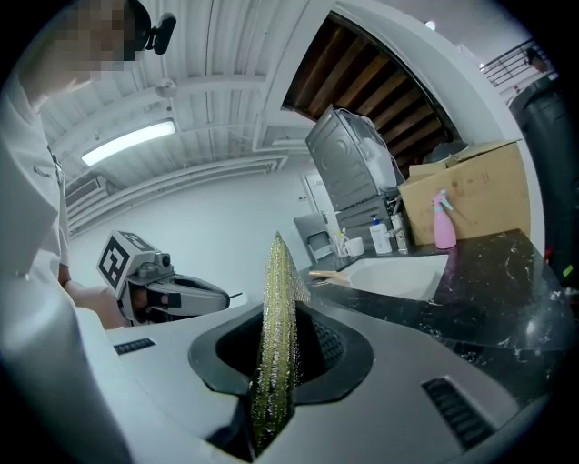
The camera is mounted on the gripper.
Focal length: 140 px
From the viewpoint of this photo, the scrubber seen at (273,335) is 6.2 cm away.
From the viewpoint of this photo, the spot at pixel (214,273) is 207.6 cm away.
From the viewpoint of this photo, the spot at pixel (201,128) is 131.2 cm away.
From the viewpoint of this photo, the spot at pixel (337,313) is 7.7 cm away.
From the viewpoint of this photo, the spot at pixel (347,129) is 88.2 cm away.
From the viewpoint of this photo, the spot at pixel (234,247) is 225.1 cm away.
